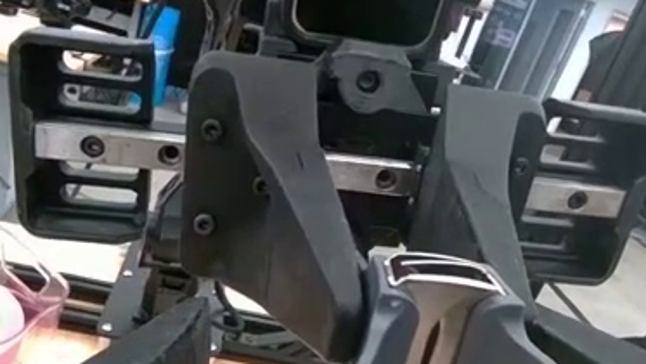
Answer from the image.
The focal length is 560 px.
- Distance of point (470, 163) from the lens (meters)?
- Maybe 0.131 m.
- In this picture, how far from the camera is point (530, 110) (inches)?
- 5.8 in, roughly.
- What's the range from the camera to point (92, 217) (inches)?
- Somewhere near 6.4 in.
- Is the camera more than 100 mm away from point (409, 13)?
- yes
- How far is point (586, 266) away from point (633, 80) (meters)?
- Best guess: 0.412 m.
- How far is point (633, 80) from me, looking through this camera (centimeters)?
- The camera is 52.6 cm from point (633, 80).
